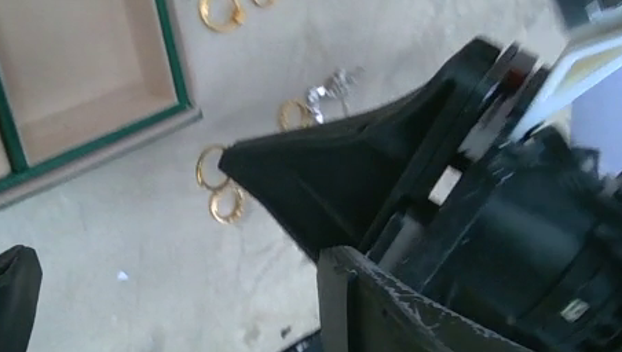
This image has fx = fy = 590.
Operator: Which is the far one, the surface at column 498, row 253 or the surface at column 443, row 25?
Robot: The surface at column 443, row 25.
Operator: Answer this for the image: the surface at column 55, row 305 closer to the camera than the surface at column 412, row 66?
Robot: Yes.
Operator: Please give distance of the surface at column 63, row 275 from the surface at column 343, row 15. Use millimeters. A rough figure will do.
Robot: Approximately 221 mm.
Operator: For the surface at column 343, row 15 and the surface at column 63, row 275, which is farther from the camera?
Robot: The surface at column 343, row 15.
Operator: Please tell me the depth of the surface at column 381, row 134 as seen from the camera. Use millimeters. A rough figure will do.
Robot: Approximately 217 mm.
